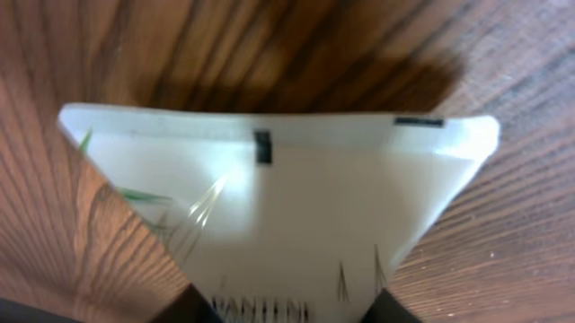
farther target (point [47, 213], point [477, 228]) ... point [47, 213]
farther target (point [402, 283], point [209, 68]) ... point [402, 283]
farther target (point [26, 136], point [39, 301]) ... point [39, 301]
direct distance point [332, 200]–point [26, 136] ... 108 millimetres
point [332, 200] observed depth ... 64 millimetres
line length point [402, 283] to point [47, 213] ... 172 millimetres
